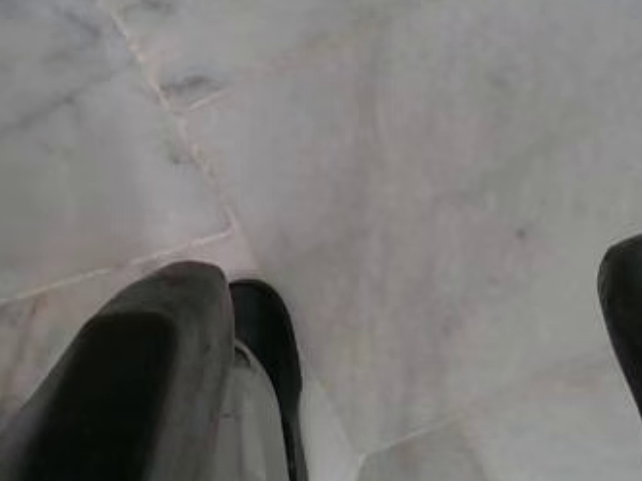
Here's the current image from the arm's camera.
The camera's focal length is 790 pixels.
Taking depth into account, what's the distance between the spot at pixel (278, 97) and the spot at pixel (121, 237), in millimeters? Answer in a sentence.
A string stretched from the spot at pixel (278, 97) to the spot at pixel (121, 237) would measure 171mm.

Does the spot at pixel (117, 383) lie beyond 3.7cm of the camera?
yes

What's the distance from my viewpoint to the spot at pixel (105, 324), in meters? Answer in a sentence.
Seen from the camera, the spot at pixel (105, 324) lies at a depth of 0.08m.

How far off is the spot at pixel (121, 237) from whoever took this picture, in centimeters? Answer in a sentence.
Along the camera's viewing axis, the spot at pixel (121, 237) is 64cm out.

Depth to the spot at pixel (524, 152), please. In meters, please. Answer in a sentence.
From the lens, the spot at pixel (524, 152) is about 0.63m away.

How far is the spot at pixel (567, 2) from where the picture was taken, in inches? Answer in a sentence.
The camera is separated from the spot at pixel (567, 2) by 24in.

